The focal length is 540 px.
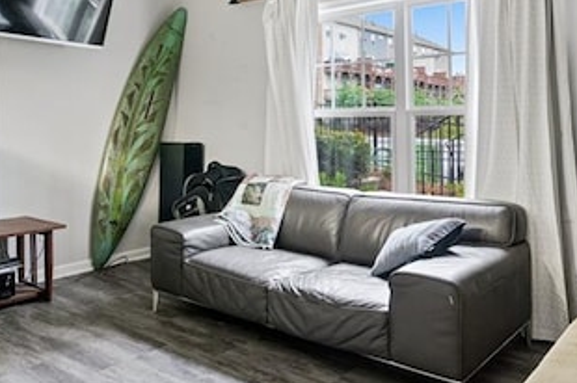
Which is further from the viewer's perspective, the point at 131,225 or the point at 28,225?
the point at 131,225

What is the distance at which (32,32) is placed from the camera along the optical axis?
3633mm

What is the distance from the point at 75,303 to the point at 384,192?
7.18ft

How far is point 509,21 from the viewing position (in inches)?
116

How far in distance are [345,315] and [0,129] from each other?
2.84 m

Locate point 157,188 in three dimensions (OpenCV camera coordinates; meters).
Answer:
(-1.20, -0.04, 4.92)

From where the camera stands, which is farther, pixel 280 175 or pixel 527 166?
pixel 280 175

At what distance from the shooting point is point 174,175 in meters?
4.72

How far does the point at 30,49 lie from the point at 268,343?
278cm

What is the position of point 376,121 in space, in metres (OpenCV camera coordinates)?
(0.62, -0.50, 3.79)

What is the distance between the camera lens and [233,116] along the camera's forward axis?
14.7ft

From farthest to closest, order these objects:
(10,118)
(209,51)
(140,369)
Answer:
1. (209,51)
2. (10,118)
3. (140,369)

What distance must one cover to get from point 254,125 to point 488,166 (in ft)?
6.35

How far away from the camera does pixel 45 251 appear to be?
12.0 ft

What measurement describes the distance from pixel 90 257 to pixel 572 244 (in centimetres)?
349

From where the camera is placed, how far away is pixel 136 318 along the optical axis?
3390mm

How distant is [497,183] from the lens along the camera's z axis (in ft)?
10.0

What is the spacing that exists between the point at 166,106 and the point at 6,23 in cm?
158

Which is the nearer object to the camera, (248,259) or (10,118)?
(248,259)

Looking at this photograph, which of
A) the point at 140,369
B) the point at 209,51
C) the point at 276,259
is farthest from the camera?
the point at 209,51

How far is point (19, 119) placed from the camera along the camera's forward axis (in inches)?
155

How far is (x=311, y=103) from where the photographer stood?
392 centimetres

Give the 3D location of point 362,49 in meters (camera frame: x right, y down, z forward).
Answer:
(0.53, -1.03, 3.83)
